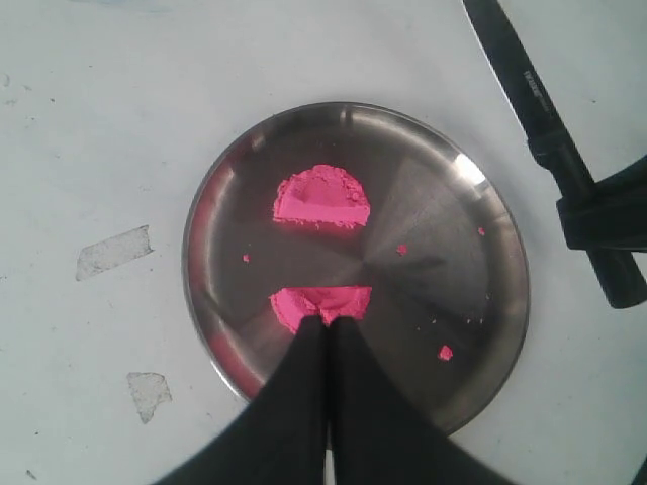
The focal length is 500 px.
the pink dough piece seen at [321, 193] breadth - 4 centimeters
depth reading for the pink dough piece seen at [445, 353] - 36 centimeters
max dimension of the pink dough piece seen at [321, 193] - 7 centimeters
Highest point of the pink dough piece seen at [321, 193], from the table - 3 centimeters
